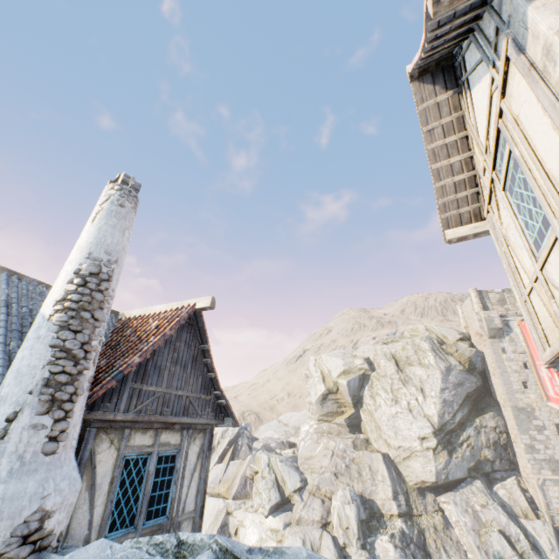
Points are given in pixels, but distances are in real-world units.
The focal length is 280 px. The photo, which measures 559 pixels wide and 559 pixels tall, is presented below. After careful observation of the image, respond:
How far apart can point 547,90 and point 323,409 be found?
36256 mm

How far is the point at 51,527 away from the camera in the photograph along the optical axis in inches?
145

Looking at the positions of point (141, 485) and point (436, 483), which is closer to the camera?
point (141, 485)

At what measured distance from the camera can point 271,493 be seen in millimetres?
25344

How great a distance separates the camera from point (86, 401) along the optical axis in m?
4.68

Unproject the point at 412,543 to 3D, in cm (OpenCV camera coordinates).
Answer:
(1022, 2028, 2145)

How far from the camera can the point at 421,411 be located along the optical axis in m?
27.6

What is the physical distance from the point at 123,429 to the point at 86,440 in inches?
29.7

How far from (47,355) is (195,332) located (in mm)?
3757

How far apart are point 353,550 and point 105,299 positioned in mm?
26810

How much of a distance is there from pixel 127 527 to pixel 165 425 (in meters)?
1.80

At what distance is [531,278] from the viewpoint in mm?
4062

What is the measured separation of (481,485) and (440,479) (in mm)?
3576

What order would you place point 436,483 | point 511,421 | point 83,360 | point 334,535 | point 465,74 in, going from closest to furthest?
point 83,360, point 465,74, point 334,535, point 436,483, point 511,421

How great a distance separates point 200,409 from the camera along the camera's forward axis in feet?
24.7

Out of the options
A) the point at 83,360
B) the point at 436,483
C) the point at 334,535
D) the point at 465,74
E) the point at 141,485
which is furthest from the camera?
the point at 436,483

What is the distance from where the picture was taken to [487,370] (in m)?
30.0

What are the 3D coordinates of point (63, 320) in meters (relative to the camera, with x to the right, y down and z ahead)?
(-3.56, 0.68, 4.60)

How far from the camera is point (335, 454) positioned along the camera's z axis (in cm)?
2870

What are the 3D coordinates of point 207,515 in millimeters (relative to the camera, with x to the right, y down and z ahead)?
(-6365, 20869, 24688)

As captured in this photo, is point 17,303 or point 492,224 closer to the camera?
point 492,224

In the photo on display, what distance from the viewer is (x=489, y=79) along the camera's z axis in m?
4.14
